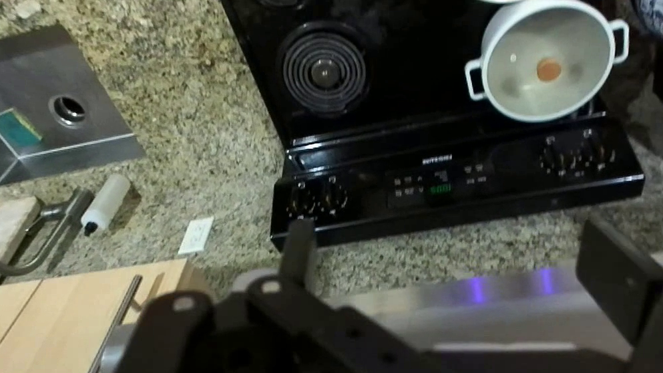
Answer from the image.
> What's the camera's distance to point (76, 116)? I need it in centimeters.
132.9 centimeters
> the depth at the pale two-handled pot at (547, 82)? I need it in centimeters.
97.8 centimeters
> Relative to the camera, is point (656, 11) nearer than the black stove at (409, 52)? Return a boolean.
True
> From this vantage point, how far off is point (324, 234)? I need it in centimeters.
103.1 centimeters
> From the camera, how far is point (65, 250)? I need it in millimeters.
1350 millimeters
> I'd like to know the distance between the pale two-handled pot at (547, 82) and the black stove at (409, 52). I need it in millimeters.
290 millimeters
